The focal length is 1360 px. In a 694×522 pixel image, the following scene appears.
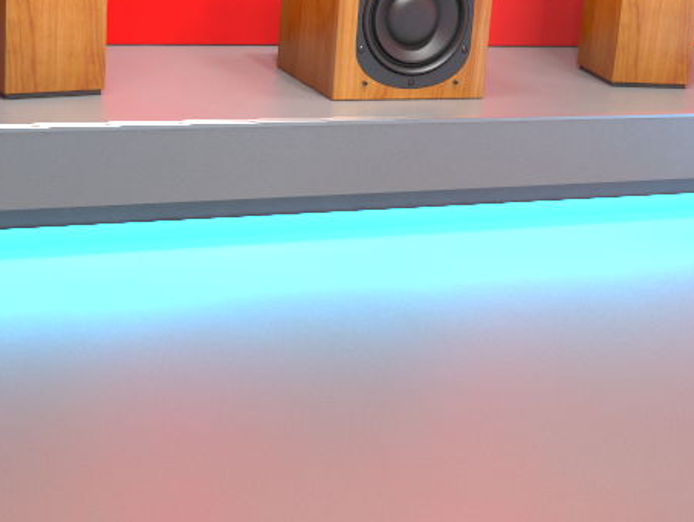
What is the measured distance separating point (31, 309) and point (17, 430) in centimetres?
45

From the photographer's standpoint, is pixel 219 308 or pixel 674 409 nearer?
pixel 674 409

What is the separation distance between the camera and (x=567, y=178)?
2915 millimetres

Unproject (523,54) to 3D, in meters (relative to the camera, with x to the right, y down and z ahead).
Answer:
(0.47, -0.55, 3.56)

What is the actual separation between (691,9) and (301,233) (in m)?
1.15

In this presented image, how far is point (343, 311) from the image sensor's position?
238cm

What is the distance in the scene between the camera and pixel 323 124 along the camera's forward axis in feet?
8.69

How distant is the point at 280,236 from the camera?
2754 mm

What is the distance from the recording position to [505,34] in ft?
11.9

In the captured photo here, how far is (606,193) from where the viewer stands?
10.5 ft

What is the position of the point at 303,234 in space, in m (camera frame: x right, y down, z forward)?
(-0.09, -0.05, 2.78)

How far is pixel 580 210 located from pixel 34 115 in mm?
1258

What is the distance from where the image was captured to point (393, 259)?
2668 millimetres

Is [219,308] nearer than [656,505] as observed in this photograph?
No

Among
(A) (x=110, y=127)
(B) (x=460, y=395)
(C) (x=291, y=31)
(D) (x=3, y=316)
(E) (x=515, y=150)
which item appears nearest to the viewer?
(B) (x=460, y=395)

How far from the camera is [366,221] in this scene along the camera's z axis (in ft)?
9.50

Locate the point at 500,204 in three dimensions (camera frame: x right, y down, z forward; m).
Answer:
(0.35, -0.13, 3.09)

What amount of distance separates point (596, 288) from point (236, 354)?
78 cm

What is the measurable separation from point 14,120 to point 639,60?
1.51 m

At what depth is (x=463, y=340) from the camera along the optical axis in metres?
2.29

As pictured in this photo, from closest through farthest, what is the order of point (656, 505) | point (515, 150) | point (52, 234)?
point (656, 505)
point (52, 234)
point (515, 150)

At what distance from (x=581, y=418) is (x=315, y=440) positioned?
413mm

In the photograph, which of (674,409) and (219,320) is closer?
(674,409)
